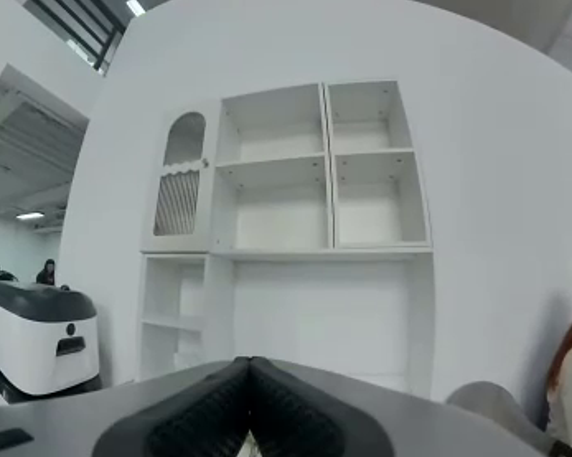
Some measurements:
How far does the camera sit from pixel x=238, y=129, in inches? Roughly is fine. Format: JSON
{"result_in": 45}

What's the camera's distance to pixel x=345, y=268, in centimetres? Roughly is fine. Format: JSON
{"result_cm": 96}

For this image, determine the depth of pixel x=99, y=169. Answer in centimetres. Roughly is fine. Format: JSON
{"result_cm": 137}

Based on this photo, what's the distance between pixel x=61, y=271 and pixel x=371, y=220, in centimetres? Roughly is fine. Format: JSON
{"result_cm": 187}

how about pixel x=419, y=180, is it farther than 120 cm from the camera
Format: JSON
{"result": false}

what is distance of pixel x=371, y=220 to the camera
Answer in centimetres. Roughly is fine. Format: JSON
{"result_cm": 98}

